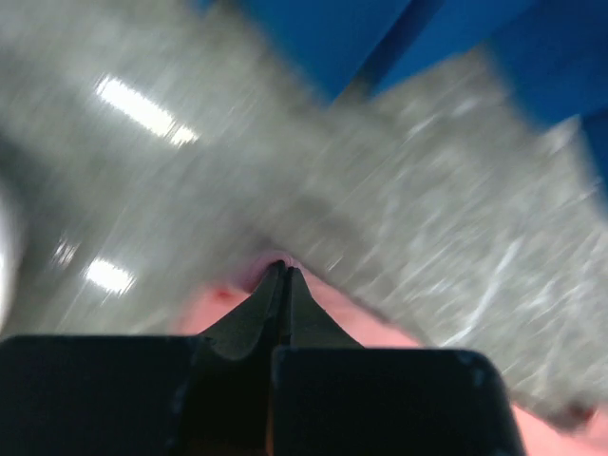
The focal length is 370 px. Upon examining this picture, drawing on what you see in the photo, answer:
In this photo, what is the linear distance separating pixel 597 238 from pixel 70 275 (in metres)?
0.442

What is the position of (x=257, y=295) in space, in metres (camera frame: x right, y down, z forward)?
(-0.013, 0.019, 0.109)

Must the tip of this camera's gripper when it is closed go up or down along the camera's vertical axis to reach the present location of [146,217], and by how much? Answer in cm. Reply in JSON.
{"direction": "up", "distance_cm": 2.6}

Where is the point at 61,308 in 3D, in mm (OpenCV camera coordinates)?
(-150, 49, 229)

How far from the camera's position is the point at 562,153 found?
32.0 centimetres

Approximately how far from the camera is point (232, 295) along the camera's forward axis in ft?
0.849

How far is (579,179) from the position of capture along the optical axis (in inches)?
13.00

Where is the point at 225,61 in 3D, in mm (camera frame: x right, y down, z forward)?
(-48, -106, 231)

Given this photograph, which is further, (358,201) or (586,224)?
(586,224)

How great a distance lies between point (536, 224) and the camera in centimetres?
32.6

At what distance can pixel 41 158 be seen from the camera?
0.212 m

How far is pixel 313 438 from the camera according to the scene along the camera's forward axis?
0.029 meters

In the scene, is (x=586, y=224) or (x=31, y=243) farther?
(x=586, y=224)

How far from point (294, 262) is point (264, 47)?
144 millimetres

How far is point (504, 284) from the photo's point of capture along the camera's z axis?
0.327 metres

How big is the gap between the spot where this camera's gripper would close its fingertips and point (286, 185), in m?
0.117

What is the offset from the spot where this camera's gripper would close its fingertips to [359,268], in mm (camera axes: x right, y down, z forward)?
(49, 11, 134)

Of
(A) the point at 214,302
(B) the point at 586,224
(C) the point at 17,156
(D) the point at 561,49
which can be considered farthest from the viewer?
(B) the point at 586,224

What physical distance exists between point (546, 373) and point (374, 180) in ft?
0.903

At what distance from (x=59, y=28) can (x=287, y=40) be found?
0.134 m

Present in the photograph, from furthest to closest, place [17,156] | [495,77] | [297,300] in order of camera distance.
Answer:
[495,77], [17,156], [297,300]

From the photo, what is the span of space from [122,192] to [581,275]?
15.95 inches

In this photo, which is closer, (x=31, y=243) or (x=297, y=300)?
(x=297, y=300)

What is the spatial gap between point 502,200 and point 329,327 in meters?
0.280

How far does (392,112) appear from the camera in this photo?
0.268 m

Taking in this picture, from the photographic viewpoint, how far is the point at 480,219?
0.308m

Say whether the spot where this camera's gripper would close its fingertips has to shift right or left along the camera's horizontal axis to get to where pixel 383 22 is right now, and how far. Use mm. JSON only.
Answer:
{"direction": "right", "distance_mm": 35}
